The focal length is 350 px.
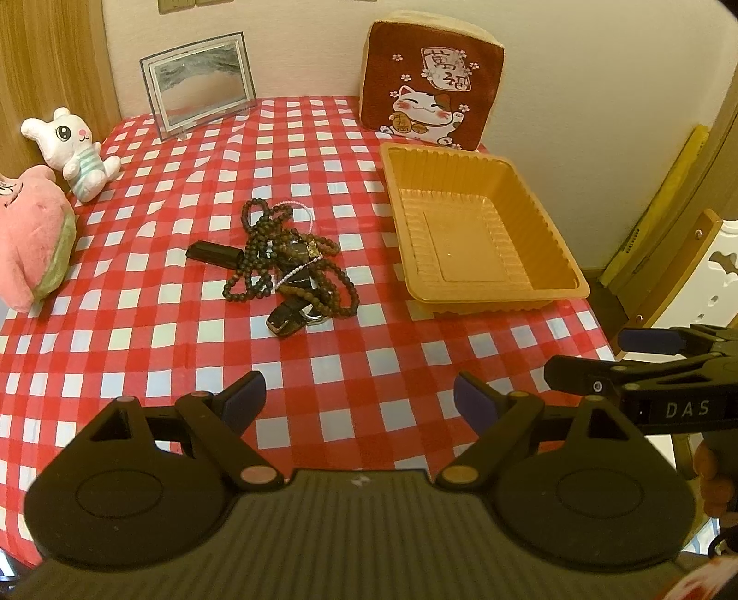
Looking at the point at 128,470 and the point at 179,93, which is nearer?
the point at 128,470

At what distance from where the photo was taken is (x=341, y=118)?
620 millimetres

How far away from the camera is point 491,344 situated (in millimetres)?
341

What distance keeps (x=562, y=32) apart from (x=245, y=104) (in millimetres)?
810

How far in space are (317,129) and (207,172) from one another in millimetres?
226

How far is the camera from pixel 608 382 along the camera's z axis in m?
0.123

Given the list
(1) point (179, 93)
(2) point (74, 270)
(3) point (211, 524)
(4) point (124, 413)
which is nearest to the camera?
(3) point (211, 524)

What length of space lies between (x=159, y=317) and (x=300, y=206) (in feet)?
0.762

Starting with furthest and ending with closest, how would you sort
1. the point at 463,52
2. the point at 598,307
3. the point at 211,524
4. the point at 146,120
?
the point at 598,307 → the point at 146,120 → the point at 463,52 → the point at 211,524

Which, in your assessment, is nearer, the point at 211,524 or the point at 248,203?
the point at 211,524

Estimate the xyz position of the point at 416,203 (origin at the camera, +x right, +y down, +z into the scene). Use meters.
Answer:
(0.082, -0.125, 0.472)

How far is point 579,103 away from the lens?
0.749 meters

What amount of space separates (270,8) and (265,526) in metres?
0.788

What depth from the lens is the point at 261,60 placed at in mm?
597

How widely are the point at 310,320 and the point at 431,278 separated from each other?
150mm

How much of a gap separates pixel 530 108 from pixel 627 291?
119.6 centimetres

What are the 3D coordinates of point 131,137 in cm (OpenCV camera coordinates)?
(-47.0, -31.8, 54.1)

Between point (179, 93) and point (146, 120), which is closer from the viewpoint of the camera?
point (179, 93)

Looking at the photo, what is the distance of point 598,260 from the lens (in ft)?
4.600

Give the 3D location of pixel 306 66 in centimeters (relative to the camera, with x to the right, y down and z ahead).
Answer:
(-11.4, -49.4, 62.9)

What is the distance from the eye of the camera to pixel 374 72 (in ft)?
1.687

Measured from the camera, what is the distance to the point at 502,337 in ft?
1.140

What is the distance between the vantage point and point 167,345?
0.302 meters
